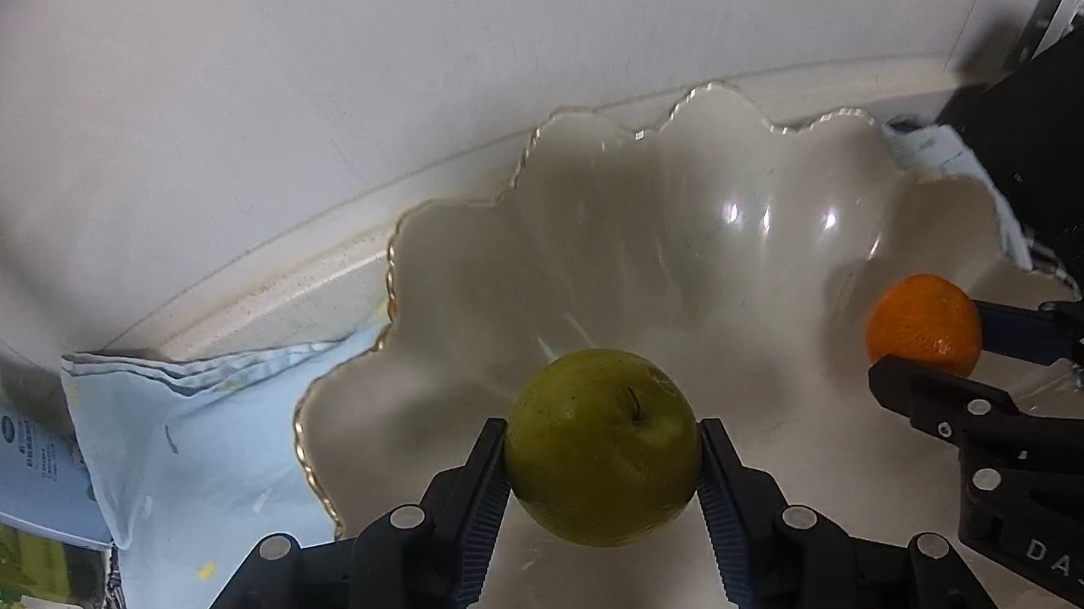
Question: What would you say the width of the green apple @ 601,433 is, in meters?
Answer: Maybe 0.042 meters.

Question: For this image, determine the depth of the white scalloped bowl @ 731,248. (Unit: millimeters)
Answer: That's 182 millimeters.

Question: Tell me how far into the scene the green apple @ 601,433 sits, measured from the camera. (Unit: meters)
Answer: 0.090 meters from the camera.

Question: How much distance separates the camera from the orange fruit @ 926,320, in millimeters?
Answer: 125 millimeters or so.

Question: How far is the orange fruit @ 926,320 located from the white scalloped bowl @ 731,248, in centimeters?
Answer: About 8.2 centimeters apart.

